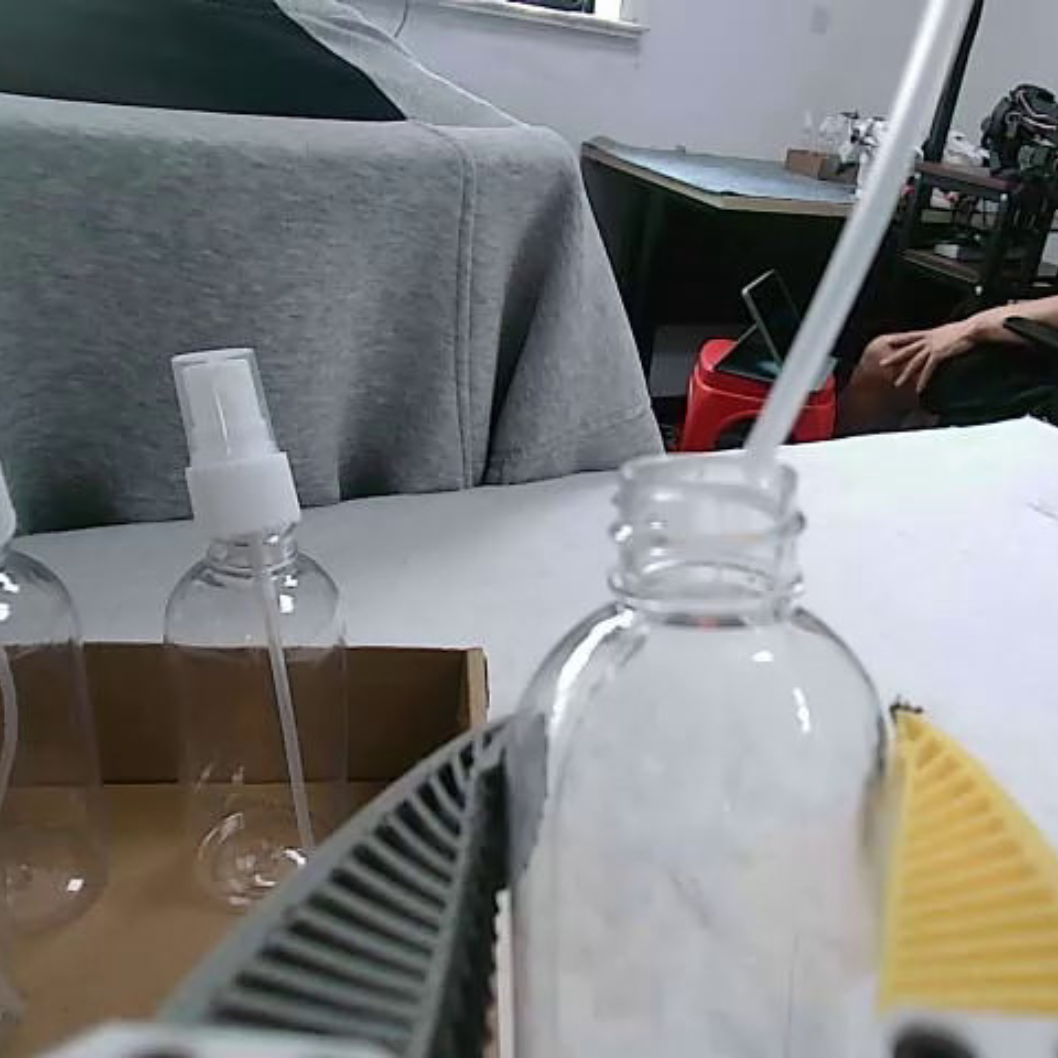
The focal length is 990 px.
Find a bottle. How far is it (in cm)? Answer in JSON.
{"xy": [256, 649], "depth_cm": 25.1}
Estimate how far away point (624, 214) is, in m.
2.042
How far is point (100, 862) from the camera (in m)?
0.276
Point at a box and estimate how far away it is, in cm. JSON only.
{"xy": [113, 964], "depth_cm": 25.6}
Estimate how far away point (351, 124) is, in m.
0.417
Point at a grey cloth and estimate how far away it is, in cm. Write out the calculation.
Location: (413, 274)
Edges: (275, 119), (312, 503)
Apparent size = √((312 − 275)² + (503 − 119)²) = 386 px
Actual size ≈ 17.3 cm
Distance from the camera = focal length × actual size / apparent size = 990 × 17.3 / 386 = 44.4 cm
